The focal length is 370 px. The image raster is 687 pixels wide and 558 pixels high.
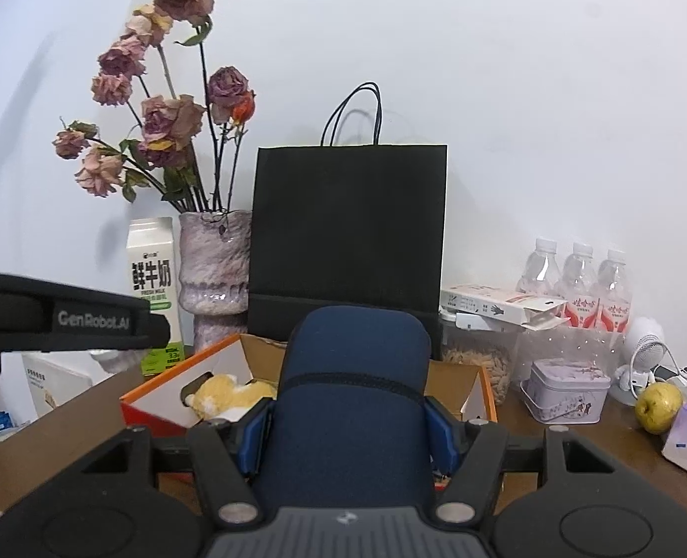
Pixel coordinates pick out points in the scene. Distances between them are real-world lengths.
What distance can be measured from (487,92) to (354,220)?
298mm

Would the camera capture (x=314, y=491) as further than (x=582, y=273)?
No

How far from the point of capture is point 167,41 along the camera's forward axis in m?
0.58

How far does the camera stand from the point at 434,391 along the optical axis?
42.4cm

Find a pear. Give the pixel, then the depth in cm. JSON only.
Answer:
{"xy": [658, 406], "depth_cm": 31.4}

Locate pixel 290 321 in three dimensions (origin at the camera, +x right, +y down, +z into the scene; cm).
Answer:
(-7.0, 5.5, 48.2)

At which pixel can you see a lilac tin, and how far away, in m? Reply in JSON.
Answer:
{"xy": [566, 391], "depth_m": 0.380}

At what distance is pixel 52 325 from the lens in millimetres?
89

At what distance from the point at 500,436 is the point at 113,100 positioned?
1.990 feet

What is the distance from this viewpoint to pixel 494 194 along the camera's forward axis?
0.50 m

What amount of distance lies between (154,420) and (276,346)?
0.23 meters

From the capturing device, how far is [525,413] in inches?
16.34

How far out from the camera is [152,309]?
485 mm

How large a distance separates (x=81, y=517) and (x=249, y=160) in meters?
0.60

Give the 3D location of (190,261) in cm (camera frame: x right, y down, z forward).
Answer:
(-21.6, -2.9, 49.1)

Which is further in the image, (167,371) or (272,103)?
(272,103)

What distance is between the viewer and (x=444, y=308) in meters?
0.45

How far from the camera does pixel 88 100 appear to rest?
653 millimetres

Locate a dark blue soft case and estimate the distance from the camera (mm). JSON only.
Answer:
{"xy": [353, 386], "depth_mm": 127}

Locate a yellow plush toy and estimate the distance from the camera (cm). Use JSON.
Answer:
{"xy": [228, 396], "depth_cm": 35.0}

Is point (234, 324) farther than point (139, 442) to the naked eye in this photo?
Yes
